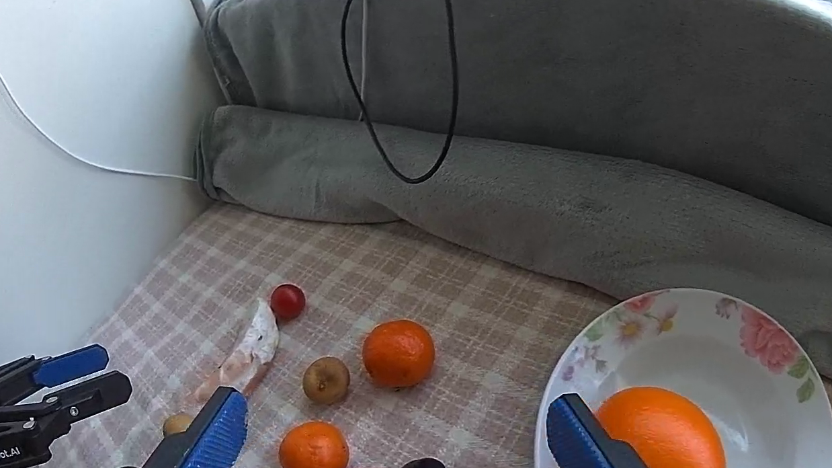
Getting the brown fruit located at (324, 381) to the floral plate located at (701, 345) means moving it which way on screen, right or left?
Right.
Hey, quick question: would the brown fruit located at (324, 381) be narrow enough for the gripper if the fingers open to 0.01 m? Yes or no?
No.
